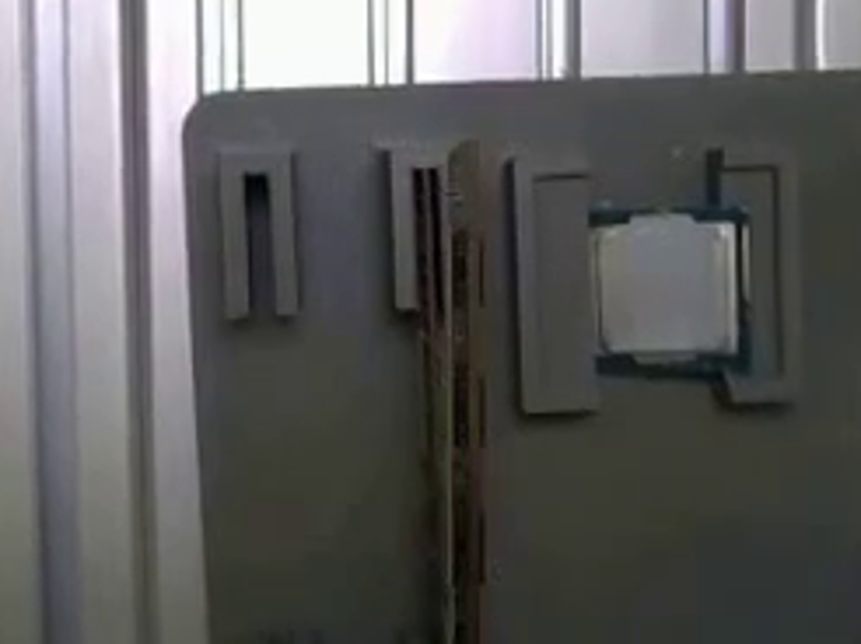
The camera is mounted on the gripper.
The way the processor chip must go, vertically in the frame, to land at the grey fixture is down.
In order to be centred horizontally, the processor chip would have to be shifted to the left.
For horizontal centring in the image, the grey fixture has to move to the left.
